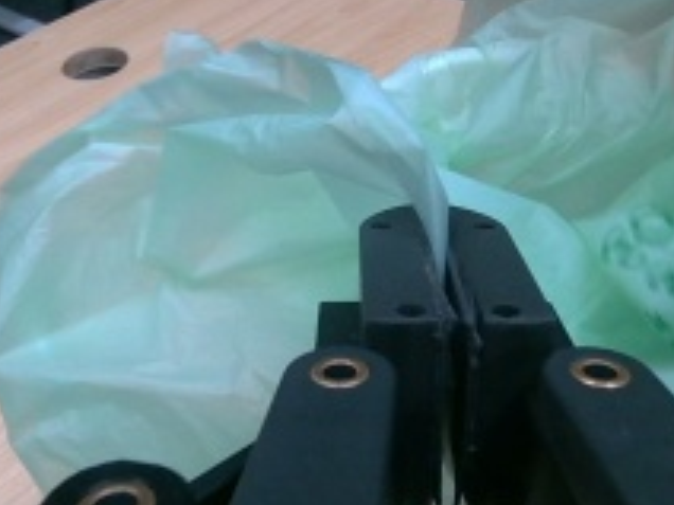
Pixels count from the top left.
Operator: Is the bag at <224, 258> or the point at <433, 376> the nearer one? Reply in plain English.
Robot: Pretty sure it's the point at <433, 376>.
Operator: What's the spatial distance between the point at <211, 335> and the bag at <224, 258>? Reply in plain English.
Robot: Looks like 0.017 metres.
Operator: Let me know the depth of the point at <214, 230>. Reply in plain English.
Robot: Looks like 0.152 metres.
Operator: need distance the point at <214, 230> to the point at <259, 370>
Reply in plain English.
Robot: That's roughly 0.032 metres.
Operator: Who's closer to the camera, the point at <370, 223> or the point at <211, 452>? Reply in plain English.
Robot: The point at <370, 223>.
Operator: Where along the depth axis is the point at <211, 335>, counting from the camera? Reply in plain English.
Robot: It's about 0.150 metres away.
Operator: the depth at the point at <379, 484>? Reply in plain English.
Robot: 0.060 metres, roughly.
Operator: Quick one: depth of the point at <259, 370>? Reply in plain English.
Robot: About 0.144 metres from the camera.
